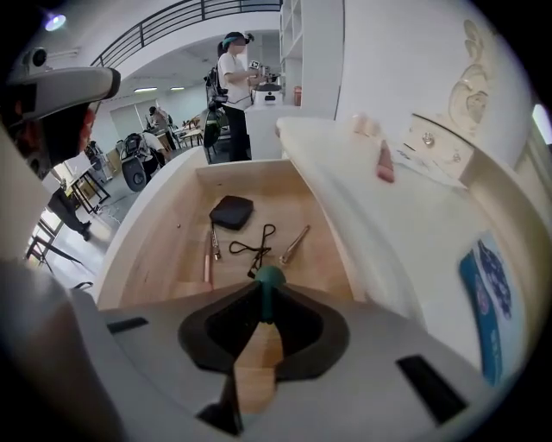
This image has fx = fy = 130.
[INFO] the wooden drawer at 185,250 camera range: 0.195 meters
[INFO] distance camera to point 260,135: 0.786 meters
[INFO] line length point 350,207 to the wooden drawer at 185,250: 0.234 meters
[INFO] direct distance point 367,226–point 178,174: 0.254 meters
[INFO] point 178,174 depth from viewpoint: 0.186 meters
